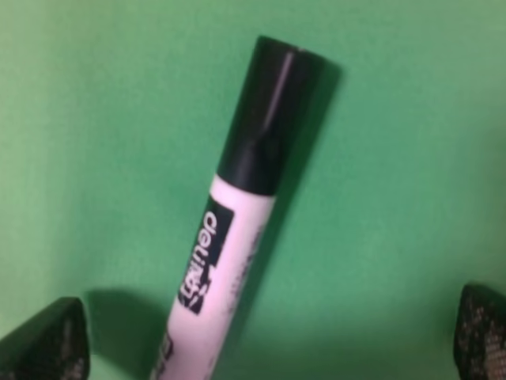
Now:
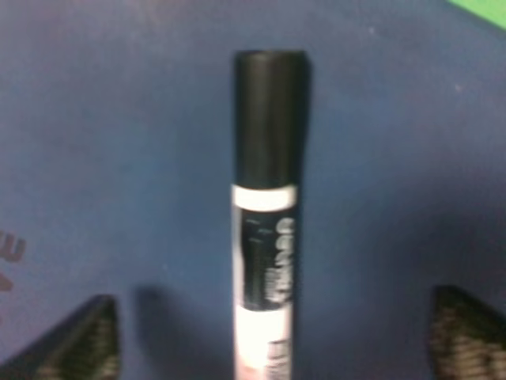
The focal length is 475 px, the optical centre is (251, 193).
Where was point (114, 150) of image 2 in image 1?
out of view
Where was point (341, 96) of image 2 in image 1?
out of view
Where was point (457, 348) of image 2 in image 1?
on the gripper
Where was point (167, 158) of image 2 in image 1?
out of view
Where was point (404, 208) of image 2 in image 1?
out of view
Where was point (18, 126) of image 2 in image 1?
out of view
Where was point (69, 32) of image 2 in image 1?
out of view
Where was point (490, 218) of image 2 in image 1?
out of view
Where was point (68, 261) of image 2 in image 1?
out of view
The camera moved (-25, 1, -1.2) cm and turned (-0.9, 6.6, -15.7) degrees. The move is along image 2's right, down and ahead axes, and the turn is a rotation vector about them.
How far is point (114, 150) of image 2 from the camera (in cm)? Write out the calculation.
Same point in image 1: out of view, so can't triangulate
Depth by eye ≈ 12.7 cm
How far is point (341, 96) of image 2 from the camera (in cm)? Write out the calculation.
Same point in image 1: out of view, so can't triangulate
Depth by eye ≈ 12.1 cm
